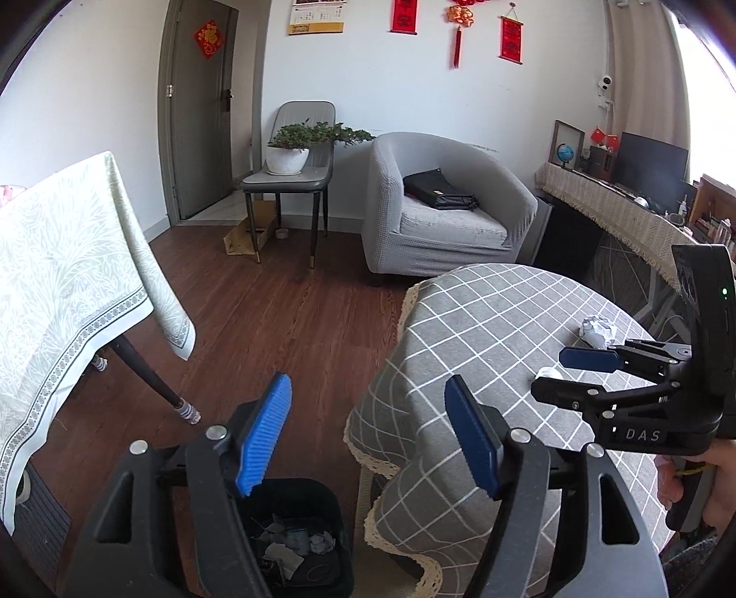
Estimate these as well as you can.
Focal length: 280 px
Please report how much more distance separates the camera from the potted plant at pixel (x=295, y=152) than from the dark teal bin at pixel (x=299, y=538). No need to be exact. 731 millimetres, approximately.
What is the Euclidean distance between the potted plant at pixel (x=295, y=152) and the grey armchair at pixel (x=442, y=212)? No need to be exact. I get 739 millimetres.
which of the paper ball at pixel (x=597, y=330) and the grey armchair at pixel (x=442, y=212) does the camera see from farther away The grey armchair, it's more distant.
Give me the depth of the spot at (x=576, y=200). No need to be exact. Depth: 1088 millimetres.
From this vantage point, how far off is the spot at (x=140, y=179)? No need to be exact. Looks like 1356 millimetres.
How far into the scene is the spot at (x=583, y=166), counting from the camera? No need to be exact. Looks like 1237 millimetres.
